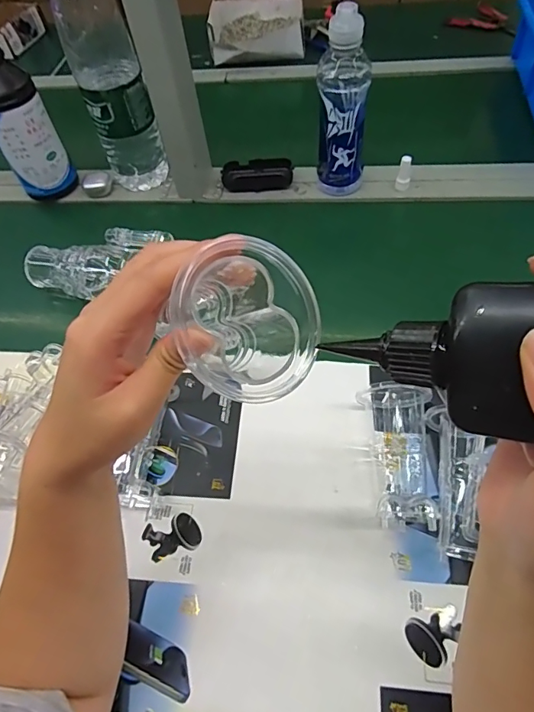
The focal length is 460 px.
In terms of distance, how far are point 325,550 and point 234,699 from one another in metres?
0.134

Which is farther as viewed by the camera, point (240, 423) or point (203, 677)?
point (240, 423)

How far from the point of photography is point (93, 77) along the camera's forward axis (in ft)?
2.075

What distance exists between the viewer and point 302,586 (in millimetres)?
402

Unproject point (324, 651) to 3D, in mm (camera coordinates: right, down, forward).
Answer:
(47, 240, 372)

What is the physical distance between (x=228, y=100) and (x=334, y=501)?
0.909 metres

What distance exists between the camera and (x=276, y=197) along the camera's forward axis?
2.383 feet

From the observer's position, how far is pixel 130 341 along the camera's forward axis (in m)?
0.215

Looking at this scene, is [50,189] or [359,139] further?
[50,189]

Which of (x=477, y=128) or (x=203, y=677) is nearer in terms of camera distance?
(x=203, y=677)

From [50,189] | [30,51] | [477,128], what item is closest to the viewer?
[50,189]

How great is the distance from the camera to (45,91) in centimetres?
100.7

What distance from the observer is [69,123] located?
1091 millimetres

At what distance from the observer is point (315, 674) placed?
36.4 centimetres

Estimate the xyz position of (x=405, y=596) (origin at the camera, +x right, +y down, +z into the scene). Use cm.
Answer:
(11.9, 20.6, 39.3)

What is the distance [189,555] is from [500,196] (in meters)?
0.647

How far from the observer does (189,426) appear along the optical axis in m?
0.496

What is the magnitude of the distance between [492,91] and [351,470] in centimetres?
87.6

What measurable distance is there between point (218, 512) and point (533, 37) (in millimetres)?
915

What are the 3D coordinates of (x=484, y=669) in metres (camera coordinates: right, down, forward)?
(0.117, 0.168, 0.245)

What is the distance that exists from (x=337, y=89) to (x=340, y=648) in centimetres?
61.9

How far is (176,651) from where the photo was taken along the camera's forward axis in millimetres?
384

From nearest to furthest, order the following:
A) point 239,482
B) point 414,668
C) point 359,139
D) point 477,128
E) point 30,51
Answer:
1. point 414,668
2. point 239,482
3. point 359,139
4. point 477,128
5. point 30,51
